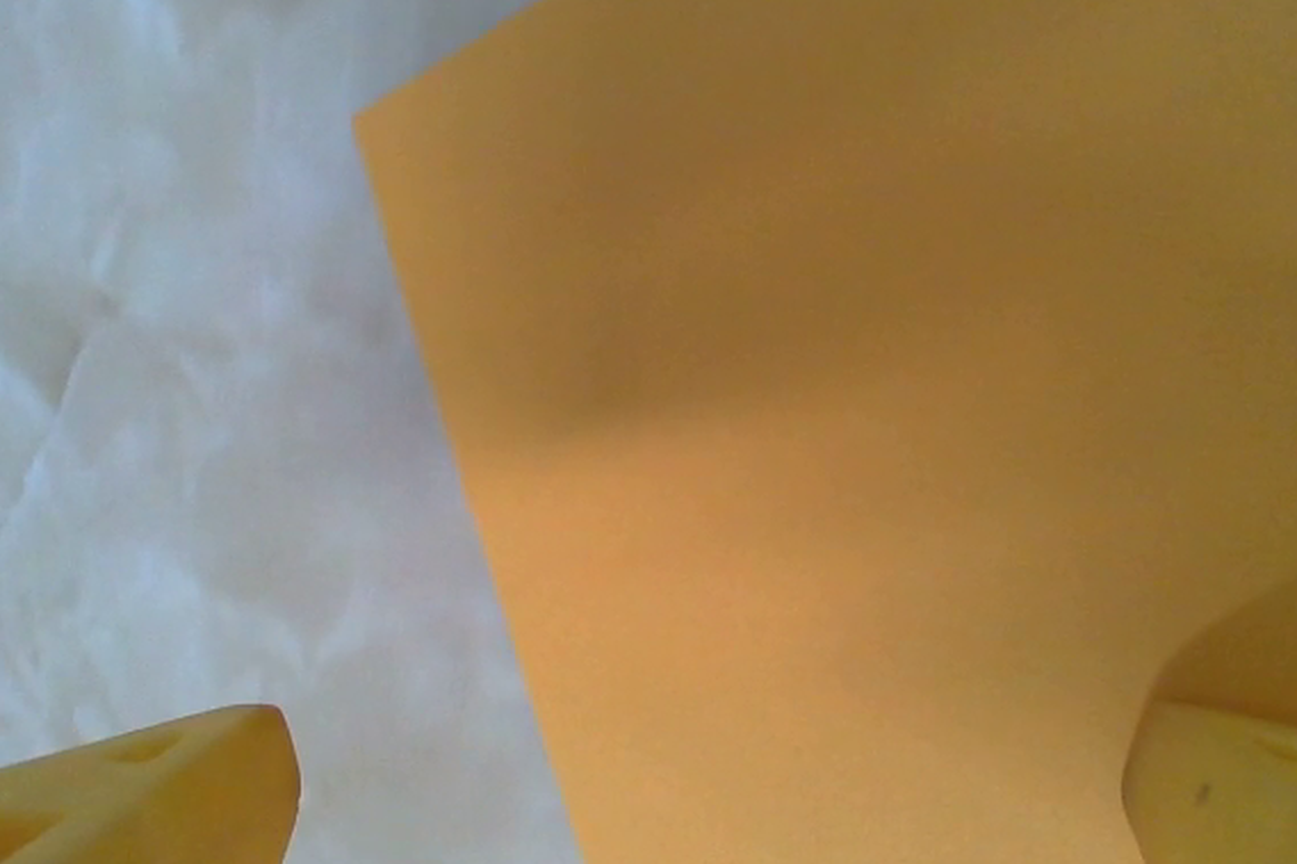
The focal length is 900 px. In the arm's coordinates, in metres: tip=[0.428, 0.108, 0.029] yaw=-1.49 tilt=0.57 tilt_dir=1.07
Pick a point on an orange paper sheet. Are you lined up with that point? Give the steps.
Orange paper sheet: pixel (922, 267)
Spot straight below the gripper: (784, 690)
Gap right in the picture ~ 0.015 m
Gap up in the picture ~ 0.050 m
Picture right, in the arm's axes = (cos(yaw), sin(yaw)) = (cos(-1.49), sin(-1.49)) = (0.081, -0.997)
Picture up, in the arm's axes = (-sin(yaw), cos(yaw)) = (0.997, 0.081)
Move = gap right * picture right + gap up * picture up = 0.015 * (0.081, -0.997) + 0.050 * (0.997, 0.081) = (0.051, -0.011) m
New position = tip + move = (0.428, 0.108) + (0.051, -0.011) = (0.479, 0.097) m
Length of the move = sqrt(0.051**2 + (-0.011)**2) = 0.052 m
Lined up (within 0.02 m)? 0.052 >= 0.02, so no
